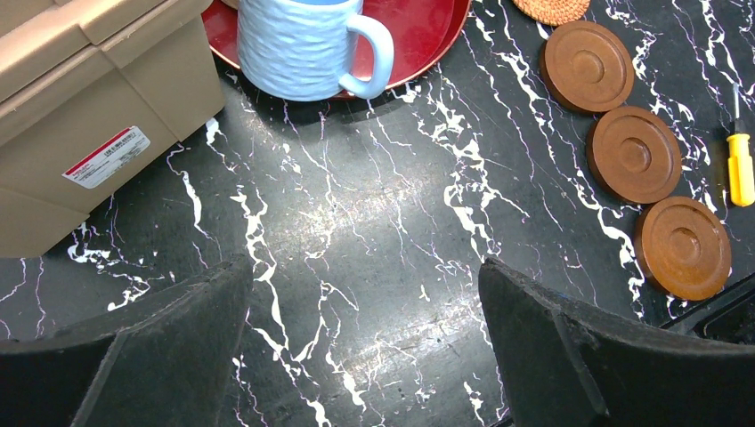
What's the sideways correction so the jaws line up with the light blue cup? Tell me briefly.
Roughly 4.9 centimetres left.

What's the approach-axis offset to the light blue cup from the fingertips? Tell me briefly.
19.3 centimetres forward.

